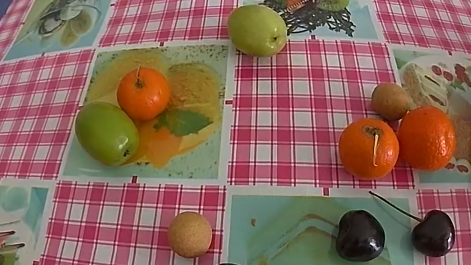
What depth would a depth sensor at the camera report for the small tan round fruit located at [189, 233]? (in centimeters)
18.2 cm
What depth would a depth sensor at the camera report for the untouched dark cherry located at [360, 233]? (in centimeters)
17.1 cm
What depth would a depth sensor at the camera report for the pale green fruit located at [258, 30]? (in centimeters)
22.2 cm
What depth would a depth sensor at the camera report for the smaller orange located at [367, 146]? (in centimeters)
17.9 cm
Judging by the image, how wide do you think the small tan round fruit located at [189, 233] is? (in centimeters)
2.4 cm
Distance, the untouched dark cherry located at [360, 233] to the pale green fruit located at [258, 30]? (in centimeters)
14.7 cm
